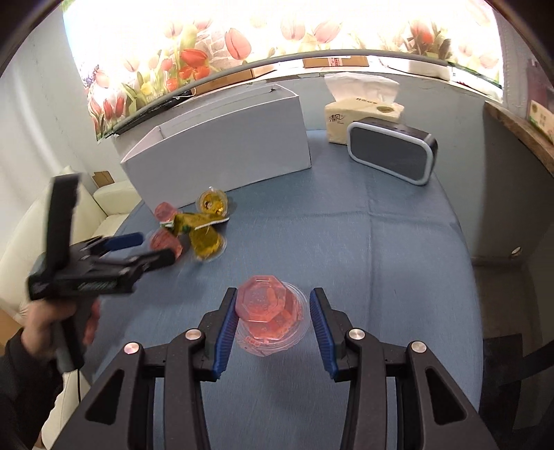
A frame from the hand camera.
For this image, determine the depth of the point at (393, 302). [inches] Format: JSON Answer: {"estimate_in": 6.3}
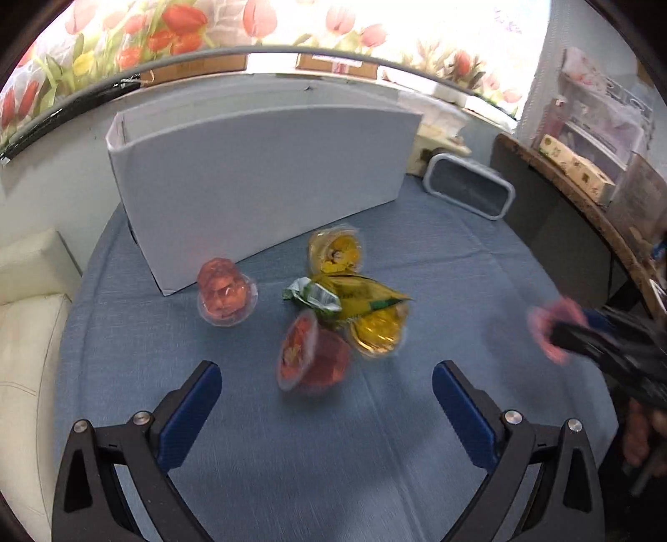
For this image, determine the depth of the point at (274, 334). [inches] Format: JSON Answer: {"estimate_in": 6.6}
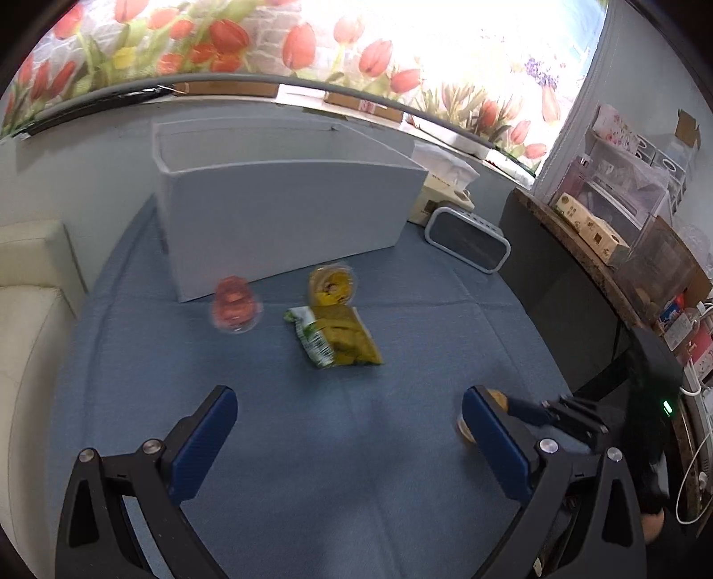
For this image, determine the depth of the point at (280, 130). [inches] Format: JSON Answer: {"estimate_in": 13.0}
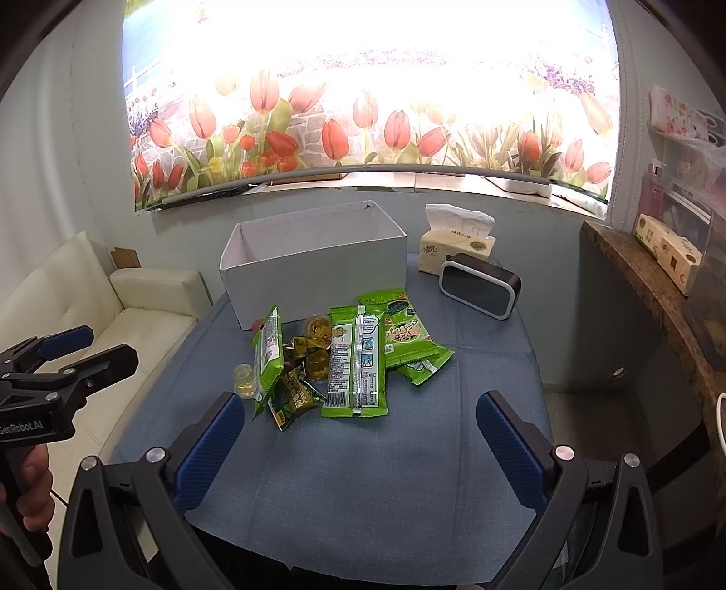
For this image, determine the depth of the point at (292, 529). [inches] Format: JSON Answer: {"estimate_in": 8.2}
